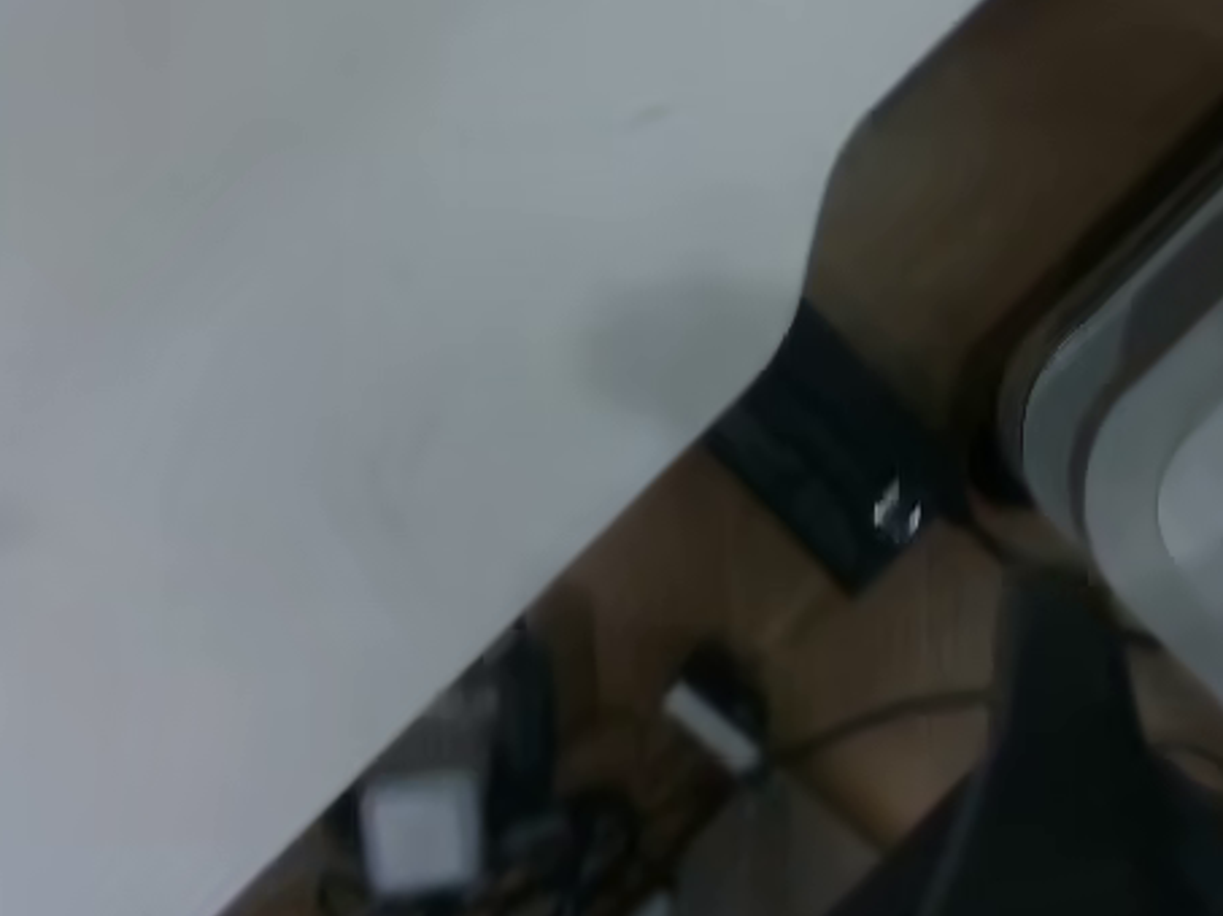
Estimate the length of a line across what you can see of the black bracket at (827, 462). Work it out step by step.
True size ≈ 11.9 cm
Edge pixels: (775, 514), (897, 396)
Size in pixels = √((897 - 775)² + (514 - 396)²) = 170 px
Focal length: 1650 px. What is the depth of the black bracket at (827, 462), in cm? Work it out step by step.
Distance from the camera = focal length × true size / size in pixels = 1650 × 11.9 / 170 = 115.5 cm
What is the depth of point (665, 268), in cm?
38.2
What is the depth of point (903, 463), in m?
1.144
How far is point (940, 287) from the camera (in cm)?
118.2
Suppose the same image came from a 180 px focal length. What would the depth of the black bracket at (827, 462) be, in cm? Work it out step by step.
Distance from the camera = focal length × true size / size in pixels = 180 × 11.9 / 170 = 12.6 cm
